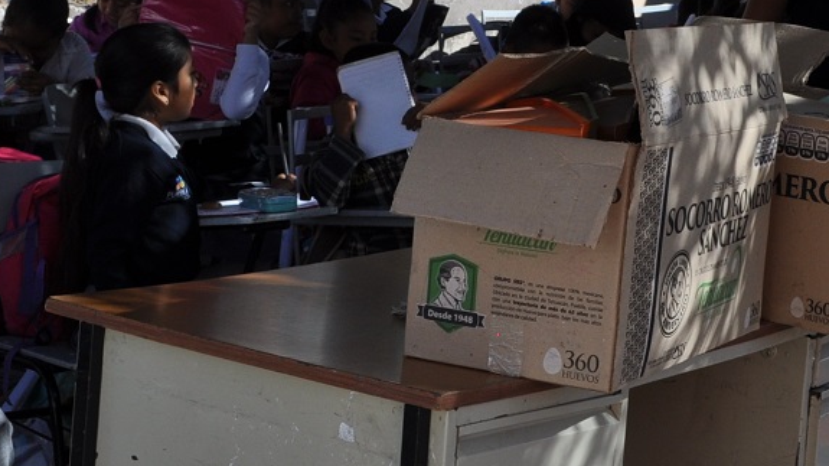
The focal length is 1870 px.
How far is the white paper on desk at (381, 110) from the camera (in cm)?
544.5
